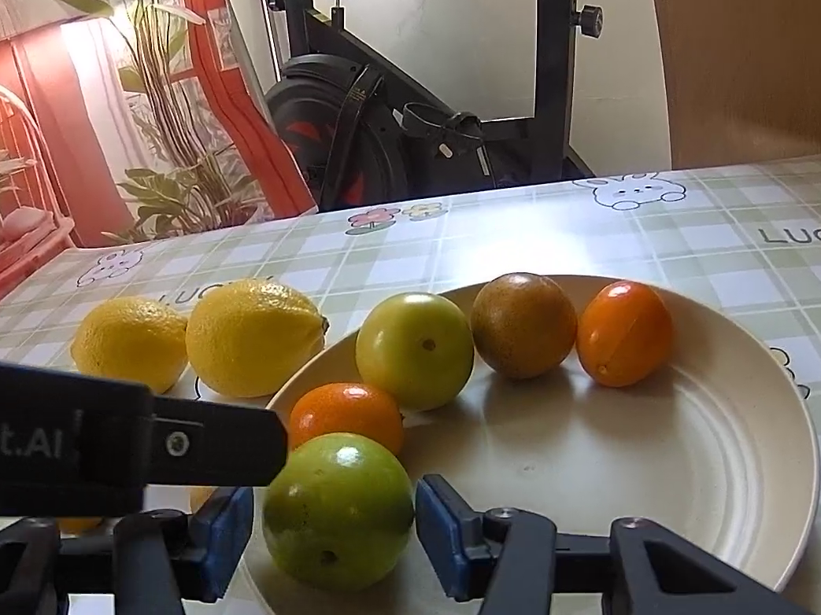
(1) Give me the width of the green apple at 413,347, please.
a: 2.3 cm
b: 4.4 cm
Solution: b: 4.4 cm
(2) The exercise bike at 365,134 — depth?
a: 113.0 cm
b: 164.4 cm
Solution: a: 113.0 cm
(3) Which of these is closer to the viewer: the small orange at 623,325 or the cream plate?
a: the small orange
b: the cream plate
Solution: b: the cream plate
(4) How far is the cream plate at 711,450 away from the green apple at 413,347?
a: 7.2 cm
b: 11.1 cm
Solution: b: 11.1 cm
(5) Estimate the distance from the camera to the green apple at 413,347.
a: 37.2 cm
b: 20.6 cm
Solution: b: 20.6 cm
